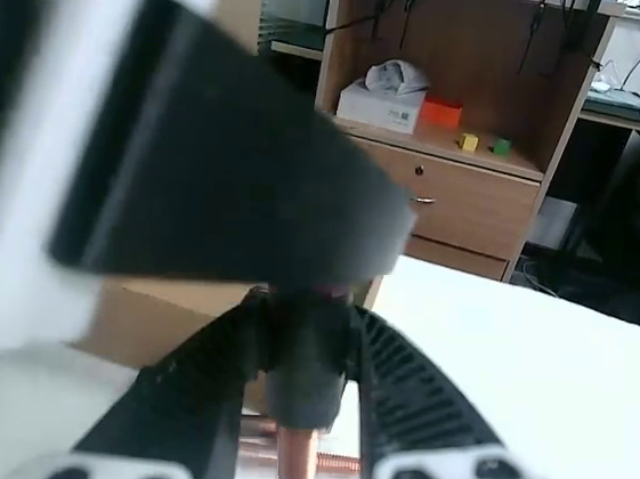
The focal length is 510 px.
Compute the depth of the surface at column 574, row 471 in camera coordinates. About 27.0 cm.
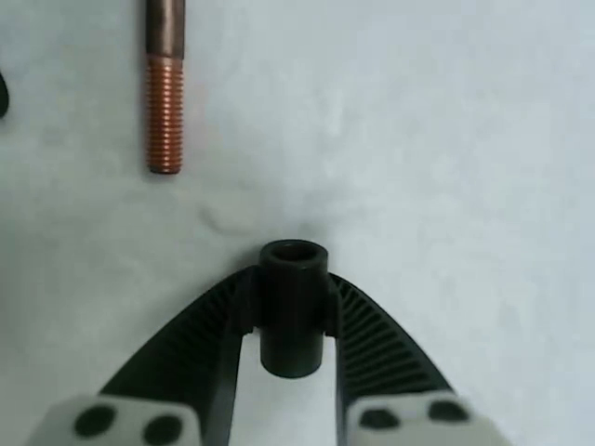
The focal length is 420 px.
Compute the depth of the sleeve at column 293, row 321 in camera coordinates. About 11.7 cm.
